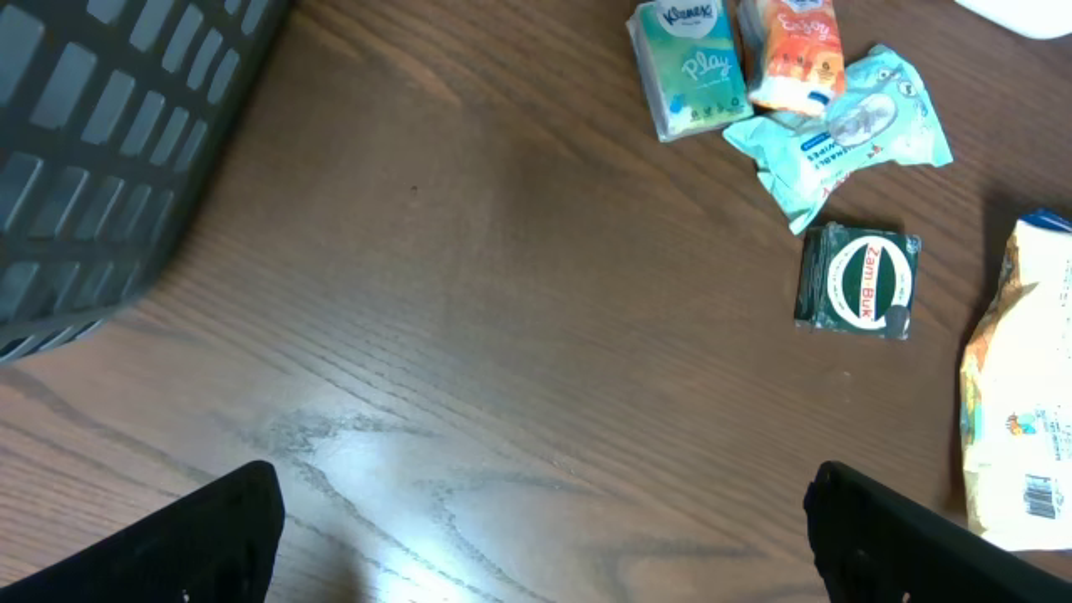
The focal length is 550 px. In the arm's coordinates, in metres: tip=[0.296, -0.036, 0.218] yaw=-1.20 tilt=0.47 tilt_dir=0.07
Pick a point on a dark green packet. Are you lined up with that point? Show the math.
Dark green packet: at (858, 267)
Where the gripper would land: (481, 355)
Offset right in the image ≈ 0.222 m
Offset up in the image ≈ 0.054 m
Image right, in the arm's axes = (cos(yaw), sin(yaw)) = (cos(-1.20), sin(-1.20)) = (0.362, -0.932)
Image up, in the arm's axes = (-sin(yaw), cos(yaw)) = (0.932, 0.362)
Move = offset right · image right + offset up · image up = 0.222 · (0.362, -0.932) + 0.054 · (0.932, 0.362) = (0.131, -0.187) m
New position = tip + move = (0.296, -0.036) + (0.131, -0.187) = (0.427, -0.223) m
Distance to move = √(0.131² + (-0.187)²) = 0.228 m
Lined up (within 0.02 m)? 0.228 ≥ 0.02, so no
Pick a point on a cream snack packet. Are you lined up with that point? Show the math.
Cream snack packet: at (1017, 352)
Where the gripper would land: (481, 355)
Offset right in the image ≈ 0.336 m
Offset up in the image ≈ 0.003 m
Image right, in the arm's axes = (cos(yaw), sin(yaw)) = (cos(-1.20), sin(-1.20)) = (0.362, -0.932)
Image up, in the arm's axes = (-sin(yaw), cos(yaw)) = (0.932, 0.362)
Move = offset right · image right + offset up · image up = 0.336 · (0.362, -0.932) + 0.003 · (0.932, 0.362) = (0.124, -0.312) m
New position = tip + move = (0.296, -0.036) + (0.124, -0.312) = (0.420, -0.348) m
Distance to move = √(0.124² + (-0.312)²) = 0.336 m
Lined up (within 0.02 m)? 0.336 ≥ 0.02, so no
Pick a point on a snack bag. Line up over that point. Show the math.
Snack bag: at (791, 34)
Where the gripper would land: (481, 355)
Offset right in the image ≈ 0.161 m
Offset up in the image ≈ 0.176 m
Image right, in the arm's axes = (cos(yaw), sin(yaw)) = (cos(-1.20), sin(-1.20)) = (0.362, -0.932)
Image up, in the arm's axes = (-sin(yaw), cos(yaw)) = (0.932, 0.362)
Move = offset right · image right + offset up · image up = 0.161 · (0.362, -0.932) + 0.176 · (0.932, 0.362) = (0.222, -0.086) m
New position = tip + move = (0.296, -0.036) + (0.222, -0.086) = (0.518, -0.122) m
Distance to move = √(0.222² + (-0.086)²) = 0.238 m
Lined up before the move (within 0.02 m)? 0.238 ≥ 0.02, so no
